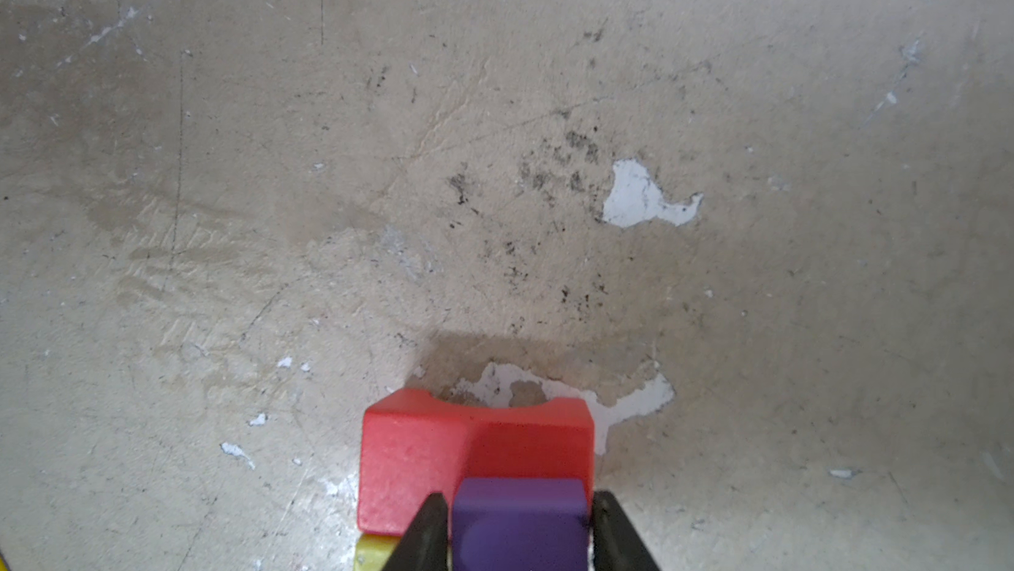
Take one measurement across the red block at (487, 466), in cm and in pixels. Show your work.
Physical size ≈ 6.0 cm
Opposite edges: (361, 459), (593, 473)
Size in the image = √((593 − 361)² + (473 − 459)²) = 232 px
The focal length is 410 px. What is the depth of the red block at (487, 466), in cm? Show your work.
Distance = focal length × physical size ÷ size in the image = 410 × 6.0 ÷ 232 = 10.6 cm
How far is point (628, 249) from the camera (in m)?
0.135
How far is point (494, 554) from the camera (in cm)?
8.8
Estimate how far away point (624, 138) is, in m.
0.137
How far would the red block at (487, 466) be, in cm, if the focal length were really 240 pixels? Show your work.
Distance = focal length × physical size ÷ size in the image = 240 × 6.0 ÷ 232 = 6.2 cm
